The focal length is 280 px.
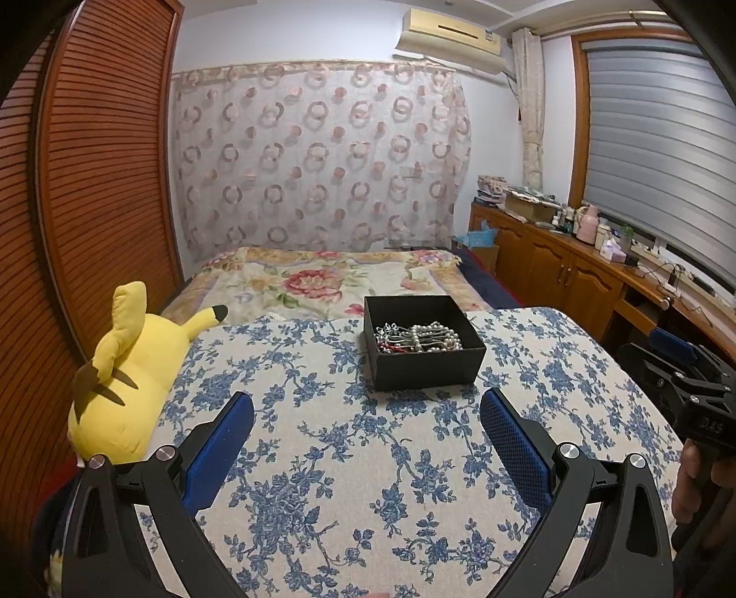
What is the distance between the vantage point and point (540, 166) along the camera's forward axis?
1703 millimetres

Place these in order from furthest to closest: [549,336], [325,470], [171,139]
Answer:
1. [171,139]
2. [549,336]
3. [325,470]

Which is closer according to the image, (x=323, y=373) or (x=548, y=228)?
(x=323, y=373)

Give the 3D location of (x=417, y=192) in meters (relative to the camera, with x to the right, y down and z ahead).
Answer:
(0.392, -0.954, 2.066)

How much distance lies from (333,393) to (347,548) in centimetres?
17.5

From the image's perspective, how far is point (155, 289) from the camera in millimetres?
912

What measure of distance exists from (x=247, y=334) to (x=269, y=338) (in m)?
0.039

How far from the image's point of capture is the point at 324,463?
23.3 centimetres

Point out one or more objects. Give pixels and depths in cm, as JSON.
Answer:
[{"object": "table", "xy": [349, 465], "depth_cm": 23.4}, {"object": "box", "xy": [425, 368], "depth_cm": 30.3}]

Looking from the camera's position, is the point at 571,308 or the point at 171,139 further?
the point at 171,139

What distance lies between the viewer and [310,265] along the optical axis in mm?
1359

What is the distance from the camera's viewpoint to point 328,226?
2102 mm

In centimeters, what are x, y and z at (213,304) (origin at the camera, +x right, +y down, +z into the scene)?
(-55.9, -3.2, 91.7)

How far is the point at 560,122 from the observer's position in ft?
4.612

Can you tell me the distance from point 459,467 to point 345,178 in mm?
2072

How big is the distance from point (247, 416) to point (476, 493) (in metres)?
0.218

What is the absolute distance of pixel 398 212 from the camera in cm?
213.9

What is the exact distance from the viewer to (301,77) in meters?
1.466
